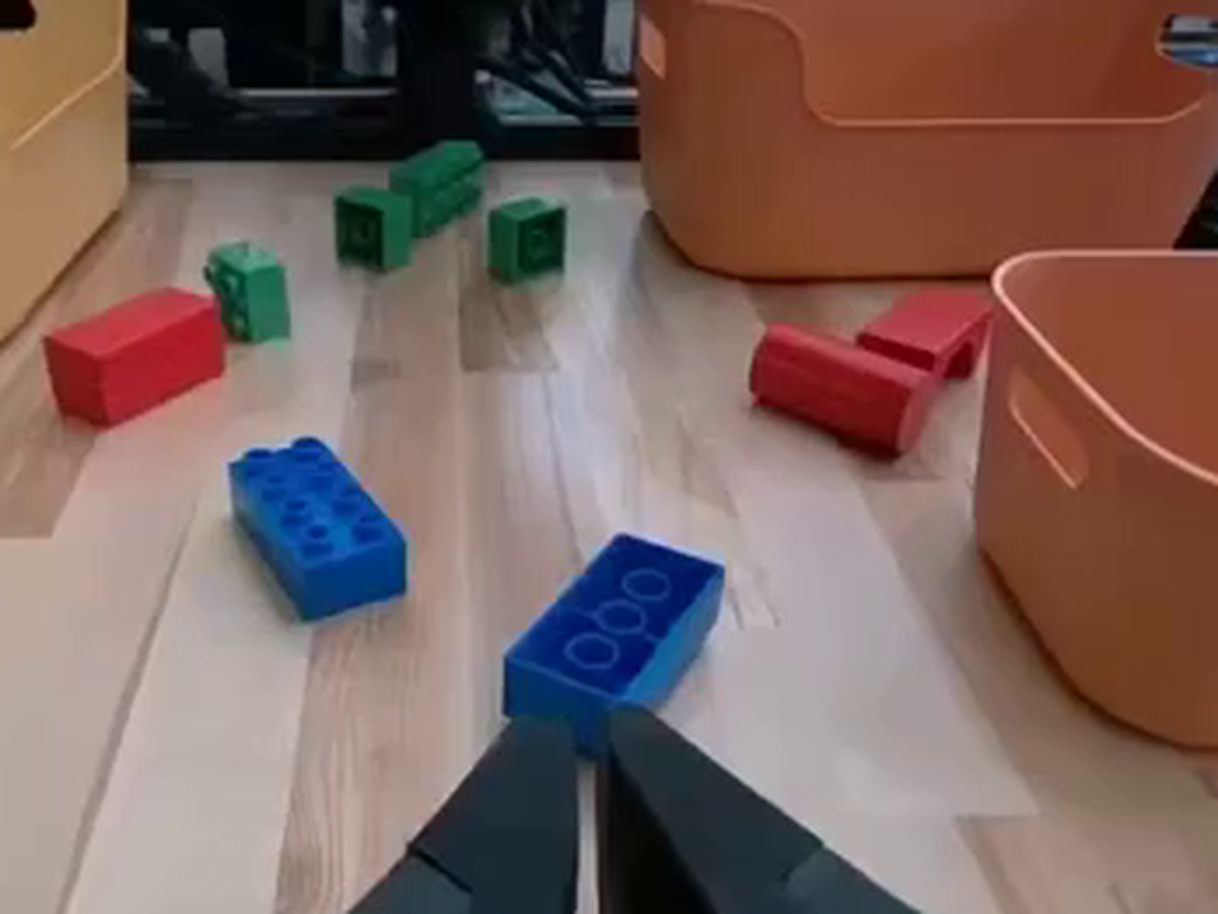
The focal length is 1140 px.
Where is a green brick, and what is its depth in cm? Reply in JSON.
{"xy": [246, 278], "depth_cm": 45.7}
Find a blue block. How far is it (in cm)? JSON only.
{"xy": [603, 653], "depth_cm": 27.8}
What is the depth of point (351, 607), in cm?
32.6
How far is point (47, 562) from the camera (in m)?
0.345
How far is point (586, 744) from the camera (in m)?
0.267
